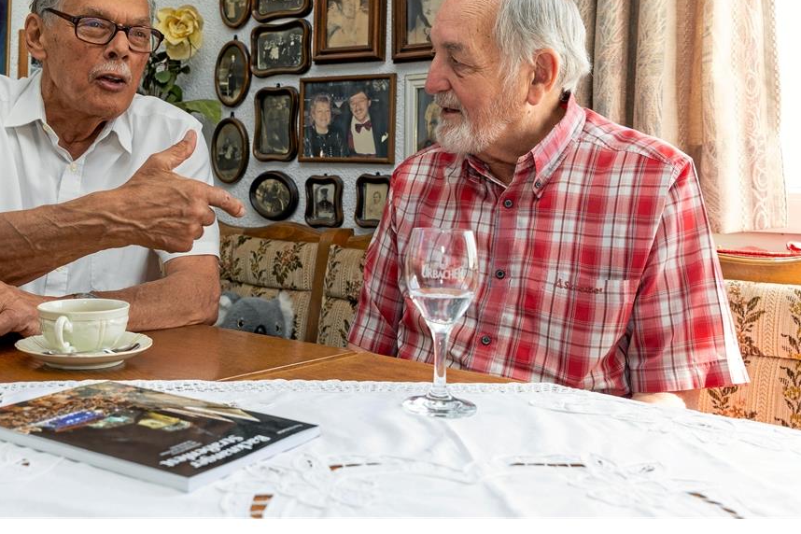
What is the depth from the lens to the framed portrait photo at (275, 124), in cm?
349.6
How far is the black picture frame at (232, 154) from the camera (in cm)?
367.4
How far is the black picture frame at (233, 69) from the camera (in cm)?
365.4
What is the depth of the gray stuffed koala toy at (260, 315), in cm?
294.7
